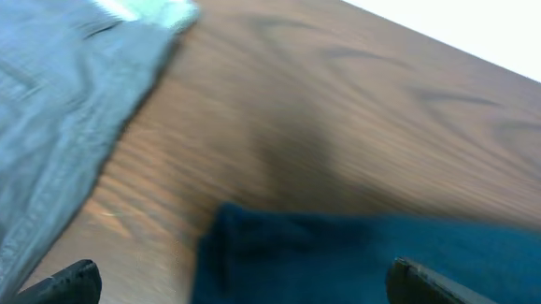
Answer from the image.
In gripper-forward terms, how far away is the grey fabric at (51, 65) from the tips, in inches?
approximately 5.9 inches
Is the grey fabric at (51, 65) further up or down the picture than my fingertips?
up
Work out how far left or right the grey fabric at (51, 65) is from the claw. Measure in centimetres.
13.6 centimetres to the left
